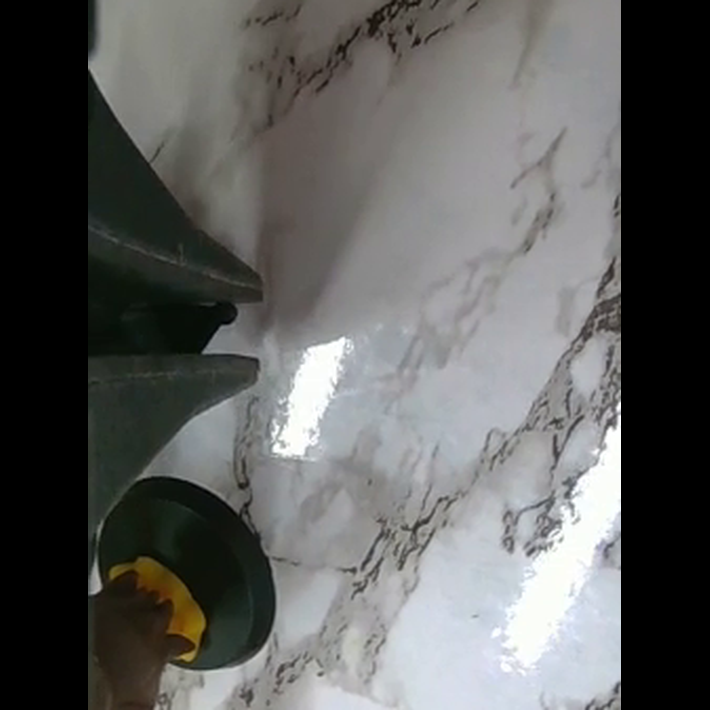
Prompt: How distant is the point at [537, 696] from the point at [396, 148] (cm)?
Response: The vector from the point at [396, 148] to the point at [537, 696] has a length of 10 centimeters.

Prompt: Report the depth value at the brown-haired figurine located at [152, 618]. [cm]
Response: The range from the camera to the brown-haired figurine located at [152, 618] is 16 centimeters.

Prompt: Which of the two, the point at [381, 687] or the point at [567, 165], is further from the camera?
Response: As for the point at [381, 687] and the point at [567, 165], the farther away is the point at [381, 687].

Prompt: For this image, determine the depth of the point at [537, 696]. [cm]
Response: Looking through the camera, the point at [537, 696] is about 16 centimeters away.

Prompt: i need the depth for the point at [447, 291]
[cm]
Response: The point at [447, 291] sits 14 centimeters from the camera.

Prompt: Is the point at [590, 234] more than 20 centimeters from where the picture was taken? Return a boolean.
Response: False

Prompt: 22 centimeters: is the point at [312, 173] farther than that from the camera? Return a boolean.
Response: False

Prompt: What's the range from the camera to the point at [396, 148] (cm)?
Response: The distance from the camera to the point at [396, 148] comes out to 14 centimeters.

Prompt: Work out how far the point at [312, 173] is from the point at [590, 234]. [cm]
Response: As the crow flies, the point at [312, 173] to the point at [590, 234] is 5 centimeters.

